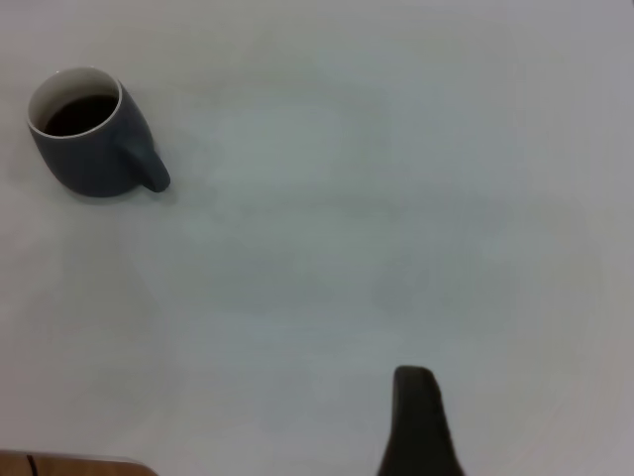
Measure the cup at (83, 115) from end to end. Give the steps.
Real size ≈ 11.2 cm
Endpoints: (64, 72), (118, 194)
Apparent size = √((118 - 64)² + (194 - 72)²) = 133 px
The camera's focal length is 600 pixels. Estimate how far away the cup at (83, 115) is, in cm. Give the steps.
Depth = focal length · real size / apparent size = 600 · 11.2 / 133 = 50.5 cm
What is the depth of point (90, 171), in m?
0.516
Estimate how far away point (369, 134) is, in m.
0.587
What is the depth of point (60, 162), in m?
0.508
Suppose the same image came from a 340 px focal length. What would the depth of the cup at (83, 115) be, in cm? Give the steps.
Depth = focal length · real size / apparent size = 340 · 11.2 / 133 = 28.6 cm
